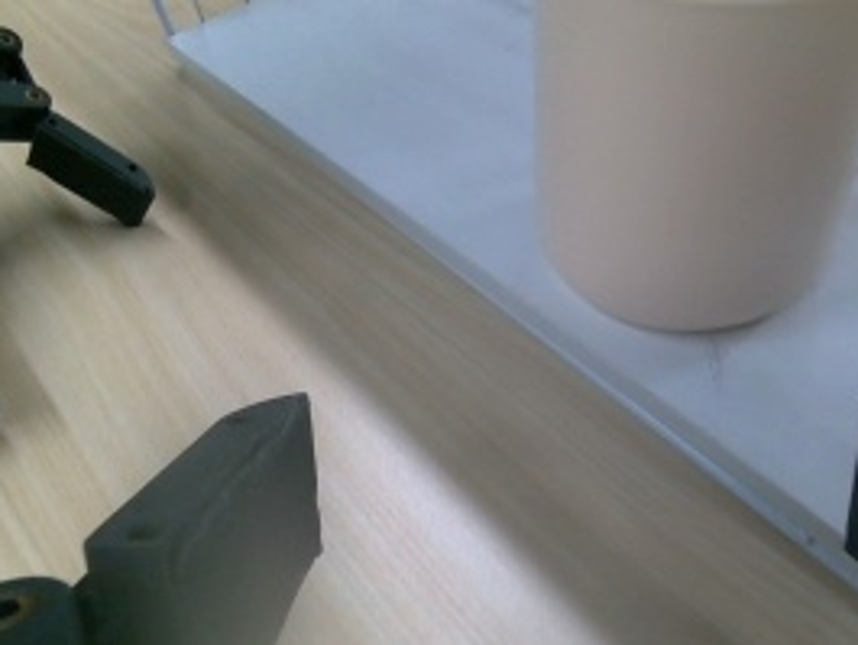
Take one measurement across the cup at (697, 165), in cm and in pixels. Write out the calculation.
Physical span ~ 7.7 cm
Edge pixels: (539, 165), (856, 165)
Span in pixels = 856 - 539 = 317 px
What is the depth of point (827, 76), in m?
0.14
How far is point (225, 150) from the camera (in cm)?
29.1
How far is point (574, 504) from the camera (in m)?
0.18
